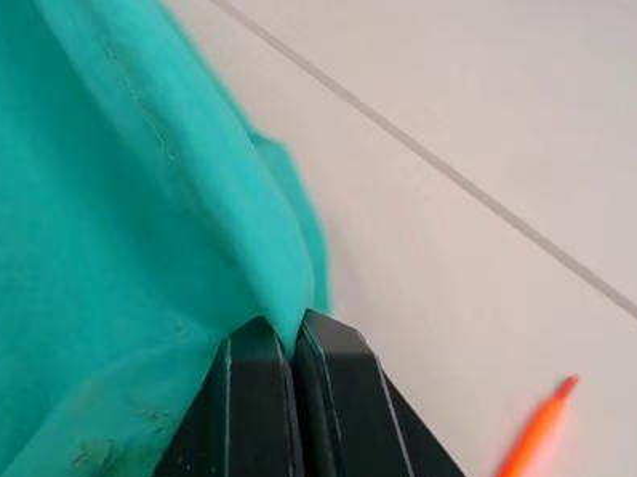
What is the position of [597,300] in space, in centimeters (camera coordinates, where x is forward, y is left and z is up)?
(23.0, -9.7, -2.2)

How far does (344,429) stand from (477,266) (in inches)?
6.86

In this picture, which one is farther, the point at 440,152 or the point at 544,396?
the point at 440,152

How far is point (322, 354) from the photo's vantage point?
76 mm

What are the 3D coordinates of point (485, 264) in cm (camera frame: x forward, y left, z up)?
(23.3, -5.9, -1.0)

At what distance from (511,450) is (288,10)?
25.3 cm

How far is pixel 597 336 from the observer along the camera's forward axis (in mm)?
218

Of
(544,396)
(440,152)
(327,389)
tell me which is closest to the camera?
(327,389)

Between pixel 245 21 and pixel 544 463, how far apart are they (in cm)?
25.0

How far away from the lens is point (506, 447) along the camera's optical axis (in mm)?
182

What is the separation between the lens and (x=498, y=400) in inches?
7.56

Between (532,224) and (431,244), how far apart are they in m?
0.045

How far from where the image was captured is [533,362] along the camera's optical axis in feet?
0.674

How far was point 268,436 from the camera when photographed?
2.52 inches

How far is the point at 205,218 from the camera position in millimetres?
94

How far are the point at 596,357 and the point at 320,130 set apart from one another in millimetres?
137

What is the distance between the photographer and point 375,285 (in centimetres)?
21.5

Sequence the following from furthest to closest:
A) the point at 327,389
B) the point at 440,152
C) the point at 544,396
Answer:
the point at 440,152 > the point at 544,396 > the point at 327,389

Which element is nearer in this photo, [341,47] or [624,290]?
[624,290]

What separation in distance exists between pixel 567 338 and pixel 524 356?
0.019 meters

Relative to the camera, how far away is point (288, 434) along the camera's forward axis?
65mm

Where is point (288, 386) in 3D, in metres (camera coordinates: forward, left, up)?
(0.072, 0.003, -0.017)
